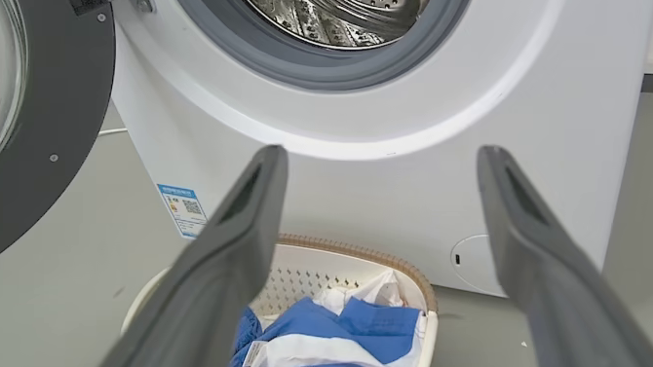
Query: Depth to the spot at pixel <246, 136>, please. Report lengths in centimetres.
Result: About 59.0 cm.
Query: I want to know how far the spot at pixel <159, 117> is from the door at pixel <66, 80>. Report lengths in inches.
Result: ~5.2 in
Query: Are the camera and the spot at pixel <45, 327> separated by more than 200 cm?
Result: no
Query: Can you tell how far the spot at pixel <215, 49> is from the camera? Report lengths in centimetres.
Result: Its depth is about 54.8 cm.
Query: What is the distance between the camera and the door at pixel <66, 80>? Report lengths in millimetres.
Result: I'd estimate 515 mm.
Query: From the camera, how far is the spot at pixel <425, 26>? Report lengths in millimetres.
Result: Around 425 mm.
